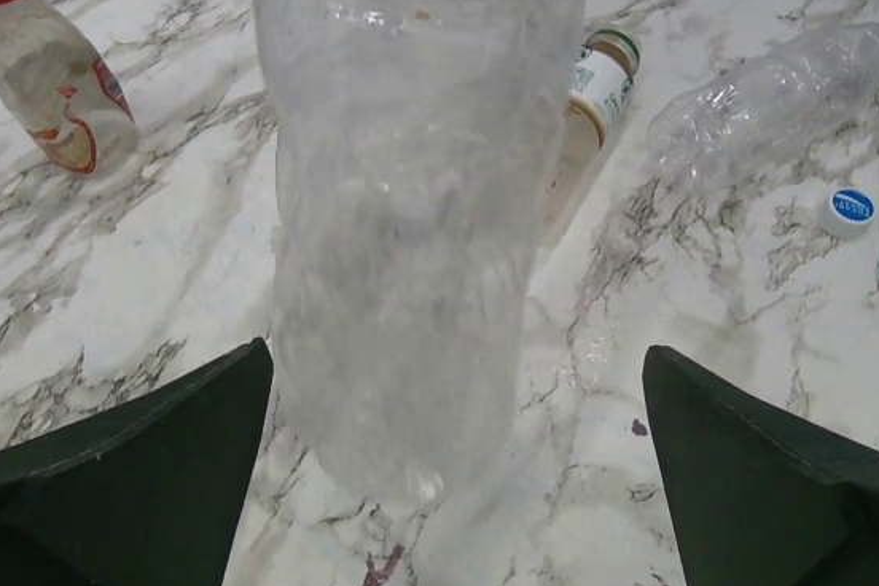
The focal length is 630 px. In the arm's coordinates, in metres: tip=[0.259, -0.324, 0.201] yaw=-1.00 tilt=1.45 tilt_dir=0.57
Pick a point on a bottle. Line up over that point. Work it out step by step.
Bottle: pixel (753, 118)
Going straight down, the gripper lands at: (472, 527)
Offset right in the image: about 0.174 m
Offset up in the image: about 0.228 m
Image right, in the arm's axes = (cos(yaw), sin(yaw)) = (cos(-1.00), sin(-1.00)) = (0.540, -0.841)
Image up, in the arm's axes = (-sin(yaw), cos(yaw)) = (0.841, 0.540)
Move = offset right * image right + offset up * image up = 0.174 * (0.540, -0.841) + 0.228 * (0.841, 0.540) = (0.286, -0.023) m
New position = tip + move = (0.259, -0.324) + (0.286, -0.023) = (0.545, -0.347) m
Distance to move = sqrt(0.286^2 + (-0.023)^2) = 0.287 m
Lined up to begin with (within 0.02 m)? 0.287 >= 0.02, so no
